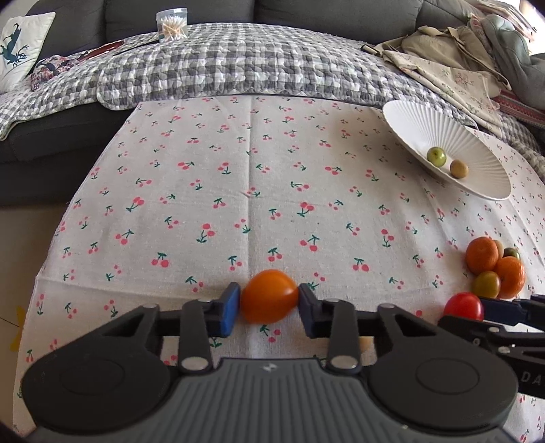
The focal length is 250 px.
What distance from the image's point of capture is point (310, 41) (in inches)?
17.41

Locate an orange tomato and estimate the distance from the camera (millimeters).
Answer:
(268, 295), 136 millimeters

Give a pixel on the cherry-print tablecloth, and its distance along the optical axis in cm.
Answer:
(238, 190), 22.6 cm

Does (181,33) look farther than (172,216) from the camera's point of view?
Yes

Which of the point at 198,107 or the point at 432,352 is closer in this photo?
the point at 432,352

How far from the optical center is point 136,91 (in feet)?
1.069

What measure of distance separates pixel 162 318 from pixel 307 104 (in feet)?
1.141

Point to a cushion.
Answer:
(18, 44)

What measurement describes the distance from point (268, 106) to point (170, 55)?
199mm

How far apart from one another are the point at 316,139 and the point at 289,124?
4.6 cm

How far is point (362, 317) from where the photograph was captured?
94 mm

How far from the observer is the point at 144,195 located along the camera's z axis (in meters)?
0.215

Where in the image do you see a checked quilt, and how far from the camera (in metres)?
(221,64), 0.331 metres

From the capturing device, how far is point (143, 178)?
0.229 m

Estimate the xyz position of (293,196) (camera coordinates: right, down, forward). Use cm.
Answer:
(2.1, -2.9, 22.7)

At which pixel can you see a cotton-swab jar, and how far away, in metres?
(171,25), 0.387 metres

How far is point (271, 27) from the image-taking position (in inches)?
22.80

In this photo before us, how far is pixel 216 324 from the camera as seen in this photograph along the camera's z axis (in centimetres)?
9.9

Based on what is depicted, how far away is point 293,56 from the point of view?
34.5 centimetres

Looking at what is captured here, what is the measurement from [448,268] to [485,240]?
0.050 meters

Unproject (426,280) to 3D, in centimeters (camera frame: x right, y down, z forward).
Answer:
(13.0, 4.3, 17.9)

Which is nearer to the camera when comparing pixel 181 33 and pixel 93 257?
pixel 93 257
